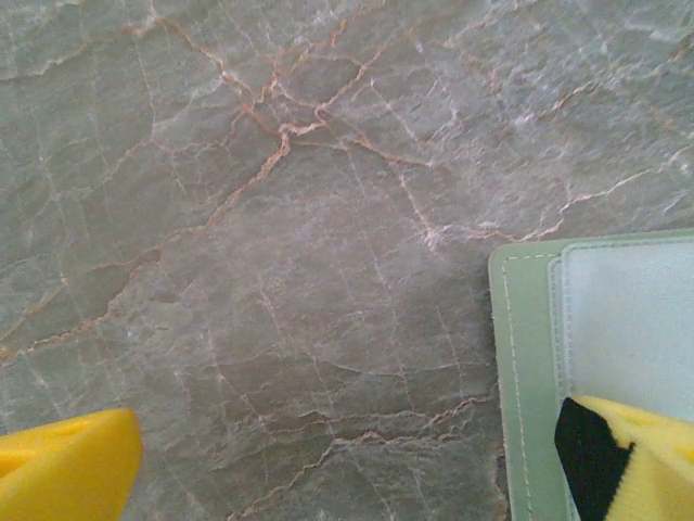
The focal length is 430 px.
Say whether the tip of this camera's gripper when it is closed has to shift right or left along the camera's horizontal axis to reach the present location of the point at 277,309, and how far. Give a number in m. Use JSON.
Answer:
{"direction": "left", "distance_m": 0.020}

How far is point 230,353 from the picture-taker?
12.6cm

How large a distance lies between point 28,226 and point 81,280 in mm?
30

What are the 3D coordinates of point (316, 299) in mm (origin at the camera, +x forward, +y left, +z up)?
(122, 7, -11)

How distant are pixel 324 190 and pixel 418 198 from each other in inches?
1.06

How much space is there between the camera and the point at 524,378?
0.355 feet

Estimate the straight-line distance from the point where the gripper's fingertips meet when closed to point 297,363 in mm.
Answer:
32

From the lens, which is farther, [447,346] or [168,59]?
[168,59]

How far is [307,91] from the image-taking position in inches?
5.07

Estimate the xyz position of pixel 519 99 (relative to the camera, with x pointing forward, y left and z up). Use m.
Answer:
(0.115, -0.048, 0.044)

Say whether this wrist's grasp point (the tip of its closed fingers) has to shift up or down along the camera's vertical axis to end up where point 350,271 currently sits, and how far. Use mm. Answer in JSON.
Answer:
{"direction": "up", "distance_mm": 32}

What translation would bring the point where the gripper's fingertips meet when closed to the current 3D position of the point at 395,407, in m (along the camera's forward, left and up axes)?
(0.021, -0.013, -0.005)

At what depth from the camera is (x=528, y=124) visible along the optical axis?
0.374 ft

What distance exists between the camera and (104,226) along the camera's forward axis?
0.459ft

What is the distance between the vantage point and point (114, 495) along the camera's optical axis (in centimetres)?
8.5

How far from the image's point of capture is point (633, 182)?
10.7cm

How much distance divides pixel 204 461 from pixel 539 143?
130 millimetres

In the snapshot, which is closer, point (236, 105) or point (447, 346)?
point (447, 346)

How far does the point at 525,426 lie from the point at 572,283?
0.038 meters

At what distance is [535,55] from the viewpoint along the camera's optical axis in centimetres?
11.5

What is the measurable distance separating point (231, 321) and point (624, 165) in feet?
0.377

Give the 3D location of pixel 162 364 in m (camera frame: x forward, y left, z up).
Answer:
(0.131, 0.055, -0.032)

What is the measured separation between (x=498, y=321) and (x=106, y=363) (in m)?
0.119

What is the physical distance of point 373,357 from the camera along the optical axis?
117mm

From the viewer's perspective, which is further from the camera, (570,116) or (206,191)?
(206,191)
